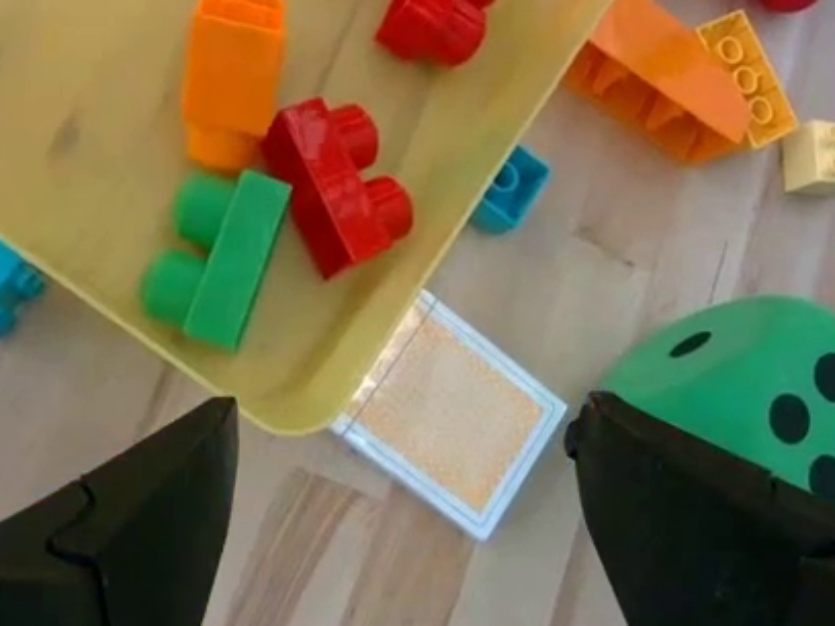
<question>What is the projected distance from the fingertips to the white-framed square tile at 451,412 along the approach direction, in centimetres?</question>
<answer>13.5 centimetres</answer>
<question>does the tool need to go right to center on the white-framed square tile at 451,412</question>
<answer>yes</answer>
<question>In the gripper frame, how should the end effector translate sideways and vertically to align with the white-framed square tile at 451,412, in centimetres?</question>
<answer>3.2 centimetres to the right and 7.3 centimetres down</answer>
